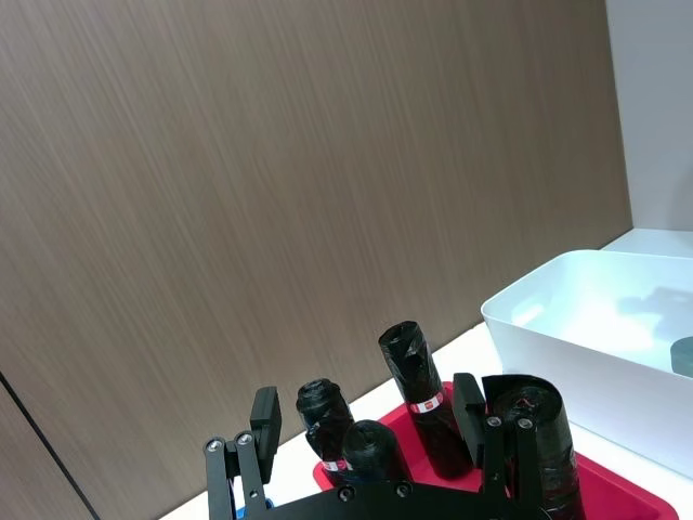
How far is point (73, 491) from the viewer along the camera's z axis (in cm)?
47.2

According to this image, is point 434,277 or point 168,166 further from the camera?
point 434,277

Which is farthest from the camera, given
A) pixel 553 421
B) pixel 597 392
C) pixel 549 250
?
pixel 549 250

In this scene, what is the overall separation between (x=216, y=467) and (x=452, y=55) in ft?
2.043

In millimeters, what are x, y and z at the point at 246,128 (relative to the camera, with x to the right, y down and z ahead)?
(-122, -150, 507)

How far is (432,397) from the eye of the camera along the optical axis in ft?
1.342

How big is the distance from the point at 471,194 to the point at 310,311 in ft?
1.017

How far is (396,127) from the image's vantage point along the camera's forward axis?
59.3cm

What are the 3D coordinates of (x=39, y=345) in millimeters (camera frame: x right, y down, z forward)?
(-323, 94, 442)

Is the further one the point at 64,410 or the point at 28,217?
the point at 64,410

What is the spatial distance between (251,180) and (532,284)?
0.377 m

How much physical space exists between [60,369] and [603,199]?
886 mm

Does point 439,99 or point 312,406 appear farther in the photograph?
point 439,99

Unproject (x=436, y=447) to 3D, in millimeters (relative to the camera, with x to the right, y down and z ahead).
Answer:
(87, 190, 417)

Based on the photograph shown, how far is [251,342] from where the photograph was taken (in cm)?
54.1

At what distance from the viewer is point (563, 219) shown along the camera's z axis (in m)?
0.756

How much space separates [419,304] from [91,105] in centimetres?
48.7

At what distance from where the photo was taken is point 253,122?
509 millimetres

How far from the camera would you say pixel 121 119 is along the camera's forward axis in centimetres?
45.0

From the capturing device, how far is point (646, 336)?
20.62 inches

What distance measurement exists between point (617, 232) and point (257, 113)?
0.713 metres

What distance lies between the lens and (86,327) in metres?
0.459

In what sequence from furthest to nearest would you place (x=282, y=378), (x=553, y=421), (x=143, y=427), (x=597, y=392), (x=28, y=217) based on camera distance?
(x=282, y=378) → (x=143, y=427) → (x=28, y=217) → (x=597, y=392) → (x=553, y=421)
